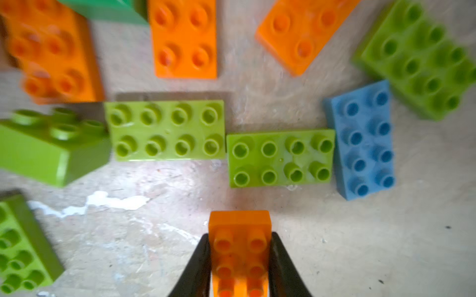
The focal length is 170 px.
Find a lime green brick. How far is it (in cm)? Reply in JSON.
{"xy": [288, 157], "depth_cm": 10.0}
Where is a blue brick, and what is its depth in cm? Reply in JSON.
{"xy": [357, 111], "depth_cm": 9.1}
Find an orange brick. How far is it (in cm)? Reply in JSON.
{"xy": [300, 25], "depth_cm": 8.1}
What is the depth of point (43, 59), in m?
0.083
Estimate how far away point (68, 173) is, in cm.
8.0
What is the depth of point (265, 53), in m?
0.094
